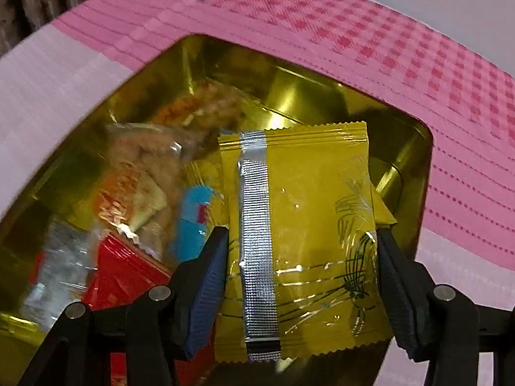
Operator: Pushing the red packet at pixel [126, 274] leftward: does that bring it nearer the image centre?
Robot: no
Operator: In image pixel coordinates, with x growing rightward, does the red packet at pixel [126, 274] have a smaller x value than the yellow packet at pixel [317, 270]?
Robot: yes
